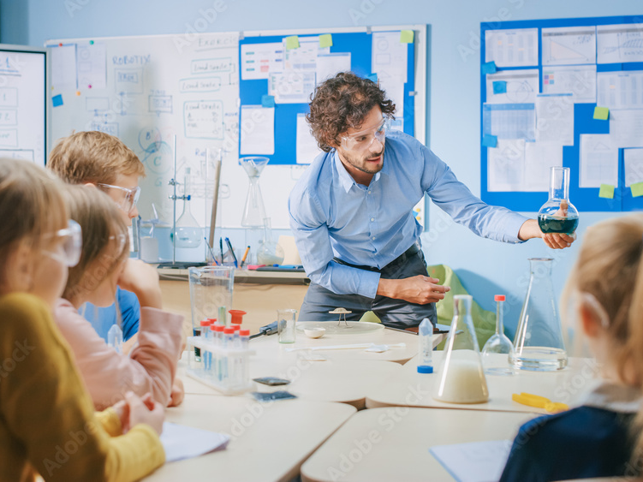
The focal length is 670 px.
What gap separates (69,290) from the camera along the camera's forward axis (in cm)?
123

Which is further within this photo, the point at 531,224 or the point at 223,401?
the point at 531,224

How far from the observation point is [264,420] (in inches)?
49.2

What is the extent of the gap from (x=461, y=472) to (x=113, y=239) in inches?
28.7

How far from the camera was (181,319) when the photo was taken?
4.38 ft

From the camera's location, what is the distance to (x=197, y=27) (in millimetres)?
4112

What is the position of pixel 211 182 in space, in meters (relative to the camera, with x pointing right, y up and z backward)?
(-0.67, 0.36, -4.09)

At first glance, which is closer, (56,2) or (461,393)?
(461,393)

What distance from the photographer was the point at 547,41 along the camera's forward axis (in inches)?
145

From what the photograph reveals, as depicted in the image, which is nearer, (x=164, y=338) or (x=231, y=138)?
(x=164, y=338)

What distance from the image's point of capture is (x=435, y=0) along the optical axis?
12.5 feet

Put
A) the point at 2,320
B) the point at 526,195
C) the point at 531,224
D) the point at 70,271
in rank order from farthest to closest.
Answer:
the point at 526,195, the point at 531,224, the point at 70,271, the point at 2,320

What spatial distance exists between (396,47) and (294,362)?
8.43ft

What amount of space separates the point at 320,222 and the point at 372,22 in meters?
1.78

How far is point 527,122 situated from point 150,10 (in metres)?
2.40

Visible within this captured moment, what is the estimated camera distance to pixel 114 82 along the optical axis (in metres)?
4.21

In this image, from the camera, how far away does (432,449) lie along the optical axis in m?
1.10

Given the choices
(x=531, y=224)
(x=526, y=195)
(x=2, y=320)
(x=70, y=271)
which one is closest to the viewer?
(x=2, y=320)

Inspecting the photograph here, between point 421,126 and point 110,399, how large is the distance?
298 centimetres

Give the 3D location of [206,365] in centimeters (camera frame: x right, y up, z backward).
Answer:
(-26, -28, -153)

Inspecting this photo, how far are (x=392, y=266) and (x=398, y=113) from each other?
4.90 ft

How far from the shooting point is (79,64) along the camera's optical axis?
14.0ft

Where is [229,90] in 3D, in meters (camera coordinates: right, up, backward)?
(-0.56, 0.91, -4.05)
